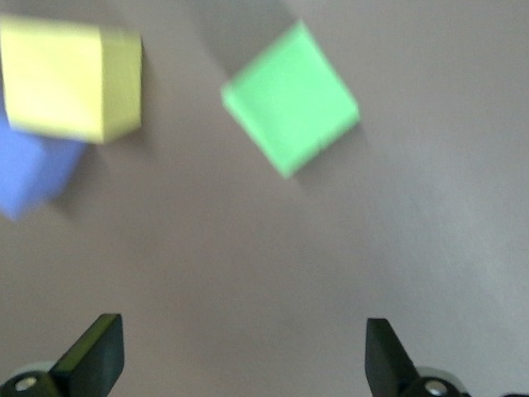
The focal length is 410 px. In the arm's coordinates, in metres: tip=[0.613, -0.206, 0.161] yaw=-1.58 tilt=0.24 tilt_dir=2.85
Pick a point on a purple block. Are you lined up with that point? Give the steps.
Purple block: pixel (15, 170)
Where the gripper would land: (271, 196)
Gap right in the image ≈ -0.162 m
Gap up in the image ≈ 0.039 m
Image right, in the arm's axes = (cos(yaw), sin(yaw)) = (cos(-1.58), sin(-1.58)) = (-0.009, -1.000)
Image up, in the arm's axes = (-sin(yaw), cos(yaw)) = (1.000, -0.009)
Move = gap right · image right + gap up · image up = -0.162 · (-0.009, -1.000) + 0.039 · (1.000, -0.009) = (0.040, 0.162) m
New position = tip + move = (0.613, -0.206) + (0.040, 0.162) = (0.653, -0.044) m
Distance to move = √(0.040² + 0.162²) = 0.167 m
Lined up (within 0.02 m)? 0.167 ≥ 0.02, so no
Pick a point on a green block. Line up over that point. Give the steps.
Green block: pixel (290, 100)
Where the gripper would land: (271, 196)
Gap right in the image ≈ 0.016 m
Gap up in the image ≈ 0.081 m
Image right, in the arm's axes = (cos(yaw), sin(yaw)) = (cos(-1.58), sin(-1.58)) = (-0.009, -1.000)
Image up, in the arm's axes = (-sin(yaw), cos(yaw)) = (1.000, -0.009)
Move = gap right · image right + gap up · image up = 0.016 · (-0.009, -1.000) + 0.081 · (1.000, -0.009) = (0.081, -0.017) m
New position = tip + move = (0.613, -0.206) + (0.081, -0.017) = (0.694, -0.223) m
Distance to move = √(0.081² + (-0.017)²) = 0.083 m
Lined up already (within 0.02 m)? 0.083 ≥ 0.02, so no
